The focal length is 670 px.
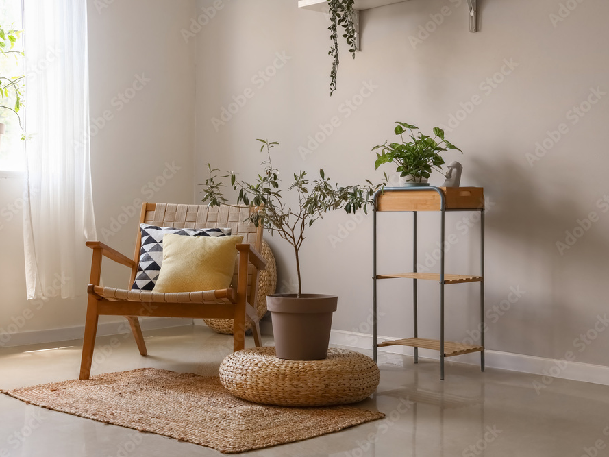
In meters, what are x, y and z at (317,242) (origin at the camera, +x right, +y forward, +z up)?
(0.07, 3.76, -0.08)

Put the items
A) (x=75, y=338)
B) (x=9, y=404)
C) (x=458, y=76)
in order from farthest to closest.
(x=75, y=338) → (x=458, y=76) → (x=9, y=404)

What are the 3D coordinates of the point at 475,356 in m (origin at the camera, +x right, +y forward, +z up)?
(0.81, 3.15, -0.60)

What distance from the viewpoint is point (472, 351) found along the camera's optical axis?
9.49 ft

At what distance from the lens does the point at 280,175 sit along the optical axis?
3935 mm

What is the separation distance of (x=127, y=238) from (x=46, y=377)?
142cm

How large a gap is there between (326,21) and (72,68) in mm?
1425

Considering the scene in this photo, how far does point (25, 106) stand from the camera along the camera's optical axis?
3501 millimetres

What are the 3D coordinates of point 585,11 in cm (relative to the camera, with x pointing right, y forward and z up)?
(117, 280, 90)

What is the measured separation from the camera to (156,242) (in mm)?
3123

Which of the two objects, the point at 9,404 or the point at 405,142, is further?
the point at 405,142

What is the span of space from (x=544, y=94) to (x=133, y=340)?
2.48 meters

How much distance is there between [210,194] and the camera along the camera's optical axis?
2.57m

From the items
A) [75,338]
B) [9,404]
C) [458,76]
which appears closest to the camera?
[9,404]

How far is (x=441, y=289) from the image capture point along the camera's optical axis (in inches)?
109

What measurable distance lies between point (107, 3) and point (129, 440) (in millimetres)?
2901

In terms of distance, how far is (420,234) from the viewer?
3349mm

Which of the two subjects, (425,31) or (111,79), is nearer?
(425,31)

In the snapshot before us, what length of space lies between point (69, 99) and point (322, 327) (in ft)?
6.92

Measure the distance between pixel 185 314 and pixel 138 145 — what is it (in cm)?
180

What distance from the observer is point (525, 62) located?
9.77 ft

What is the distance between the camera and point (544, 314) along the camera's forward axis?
2.94 metres

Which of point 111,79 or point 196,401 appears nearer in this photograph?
point 196,401
